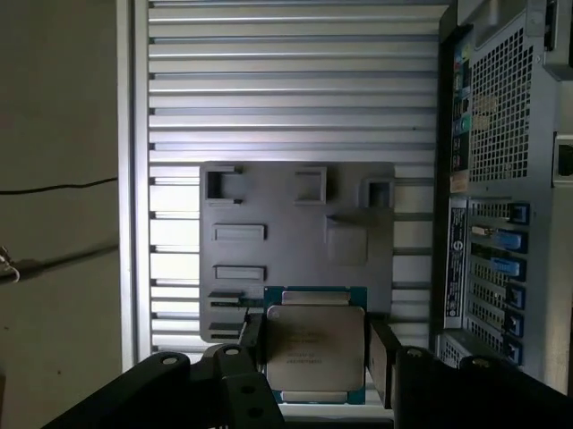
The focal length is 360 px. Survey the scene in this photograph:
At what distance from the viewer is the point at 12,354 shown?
4.311 feet

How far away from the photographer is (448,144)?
0.372 meters

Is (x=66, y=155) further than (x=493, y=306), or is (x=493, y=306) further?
(x=66, y=155)

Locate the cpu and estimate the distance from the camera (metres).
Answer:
(314, 321), 0.154 metres

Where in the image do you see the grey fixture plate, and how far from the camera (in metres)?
(296, 259), 0.399 metres

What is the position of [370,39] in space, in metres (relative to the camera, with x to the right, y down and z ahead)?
(0.092, -0.199, 0.389)

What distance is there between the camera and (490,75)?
299 mm

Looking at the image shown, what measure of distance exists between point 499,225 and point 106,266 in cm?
128.2

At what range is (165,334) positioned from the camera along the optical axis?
0.417 m

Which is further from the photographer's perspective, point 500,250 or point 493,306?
point 493,306

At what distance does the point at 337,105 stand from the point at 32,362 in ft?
4.981

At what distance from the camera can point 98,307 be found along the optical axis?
1.277 meters

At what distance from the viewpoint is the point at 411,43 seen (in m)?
0.387

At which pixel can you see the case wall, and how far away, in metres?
[510,178], 0.269 metres

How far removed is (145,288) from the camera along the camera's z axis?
0.414 metres

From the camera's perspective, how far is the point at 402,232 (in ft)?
1.311

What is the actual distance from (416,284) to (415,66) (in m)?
0.244

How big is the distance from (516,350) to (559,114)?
0.541ft

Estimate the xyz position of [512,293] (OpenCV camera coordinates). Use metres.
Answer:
(0.166, 0.055, 0.259)

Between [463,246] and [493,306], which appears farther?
[463,246]
